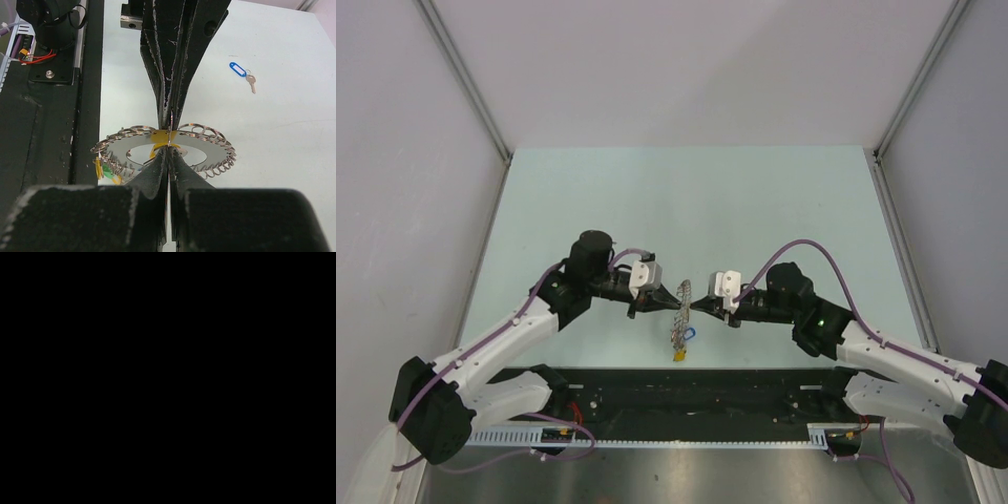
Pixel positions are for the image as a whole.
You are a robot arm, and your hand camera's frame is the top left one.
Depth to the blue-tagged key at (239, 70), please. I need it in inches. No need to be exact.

20 inches.

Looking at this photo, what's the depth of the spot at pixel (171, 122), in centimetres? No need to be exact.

16 centimetres.

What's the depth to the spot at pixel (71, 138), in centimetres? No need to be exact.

33 centimetres.

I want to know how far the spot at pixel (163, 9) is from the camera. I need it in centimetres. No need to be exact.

12 centimetres.

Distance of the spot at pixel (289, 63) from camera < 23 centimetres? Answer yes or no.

No.

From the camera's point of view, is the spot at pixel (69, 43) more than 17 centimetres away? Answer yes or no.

Yes.

